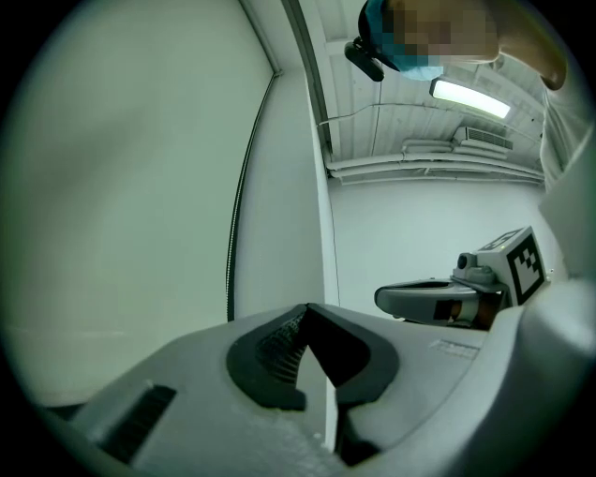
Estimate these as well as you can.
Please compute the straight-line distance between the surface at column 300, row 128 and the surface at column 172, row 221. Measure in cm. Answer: Straight line: 44 cm.
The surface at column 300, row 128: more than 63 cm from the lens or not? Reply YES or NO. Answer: NO.
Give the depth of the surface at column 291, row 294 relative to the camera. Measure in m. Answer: I'd estimate 0.28 m.
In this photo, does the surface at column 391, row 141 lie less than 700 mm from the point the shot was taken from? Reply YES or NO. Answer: NO.
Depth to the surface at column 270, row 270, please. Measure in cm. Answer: Approximately 31 cm.
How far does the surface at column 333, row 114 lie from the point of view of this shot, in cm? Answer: About 97 cm from the camera.
